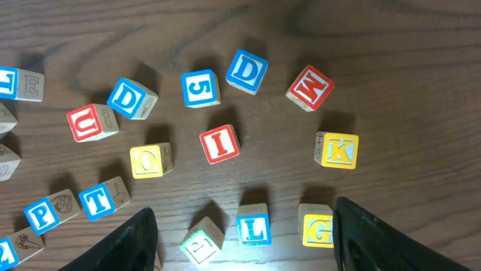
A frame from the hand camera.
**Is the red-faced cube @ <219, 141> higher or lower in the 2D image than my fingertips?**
higher

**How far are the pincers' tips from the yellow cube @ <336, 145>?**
around 0.151 meters

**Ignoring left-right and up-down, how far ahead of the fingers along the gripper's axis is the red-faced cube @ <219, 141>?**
around 0.129 meters

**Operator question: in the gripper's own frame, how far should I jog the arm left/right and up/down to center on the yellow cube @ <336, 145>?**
0.086 meters right, 0.028 meters down

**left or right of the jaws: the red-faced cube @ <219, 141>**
left

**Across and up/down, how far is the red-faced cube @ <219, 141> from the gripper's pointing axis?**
0.018 meters left, 0.028 meters down

